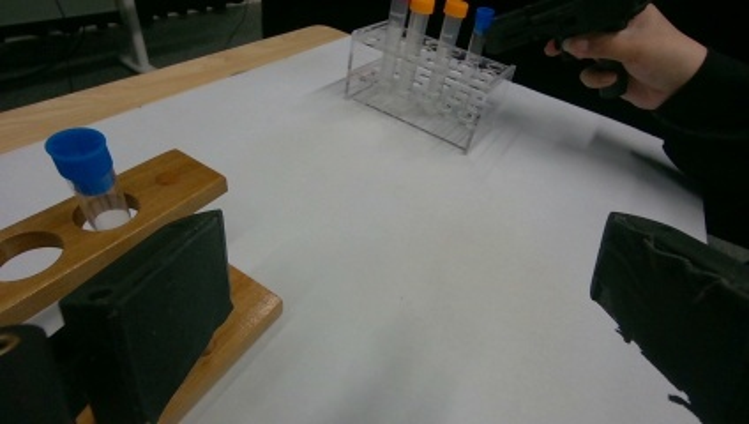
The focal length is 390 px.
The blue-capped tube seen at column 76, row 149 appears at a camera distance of 0.125 m.
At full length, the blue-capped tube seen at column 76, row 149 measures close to 0.039 m.
